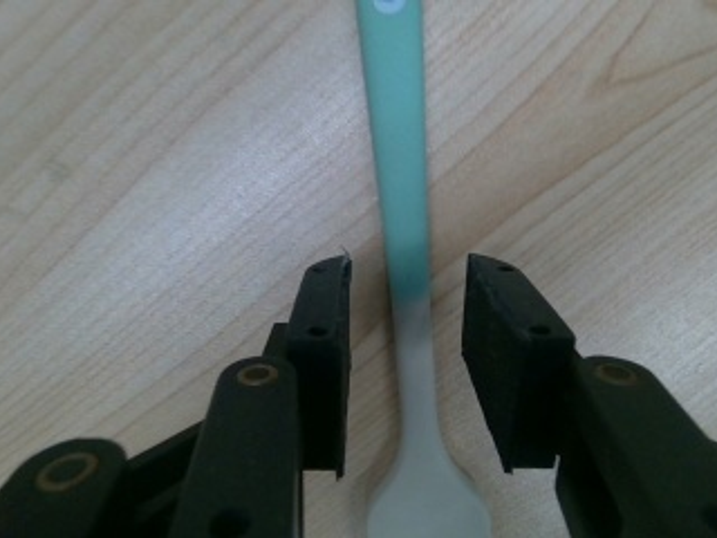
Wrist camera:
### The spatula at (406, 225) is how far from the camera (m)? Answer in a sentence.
The distance from the camera to the spatula at (406, 225) is 0.115 m.

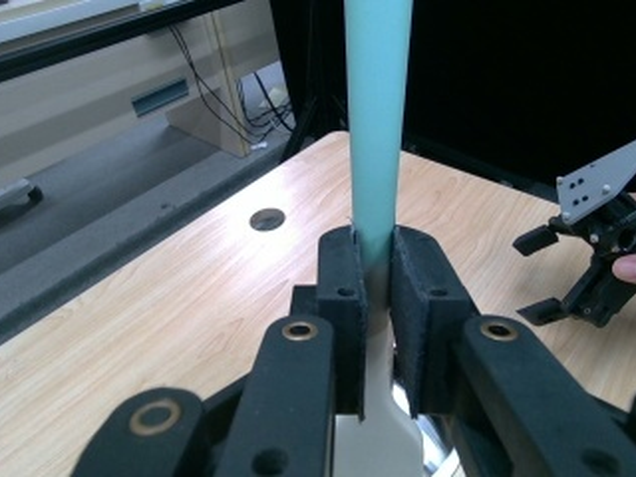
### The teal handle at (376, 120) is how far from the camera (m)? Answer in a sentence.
The distance from the camera to the teal handle at (376, 120) is 0.082 m.

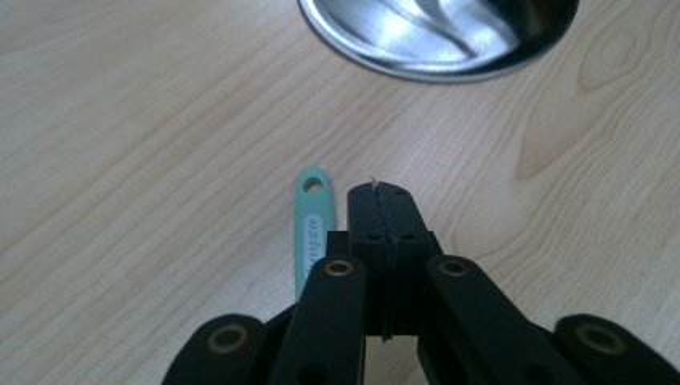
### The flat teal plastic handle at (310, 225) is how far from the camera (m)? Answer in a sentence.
The distance from the camera to the flat teal plastic handle at (310, 225) is 0.129 m.

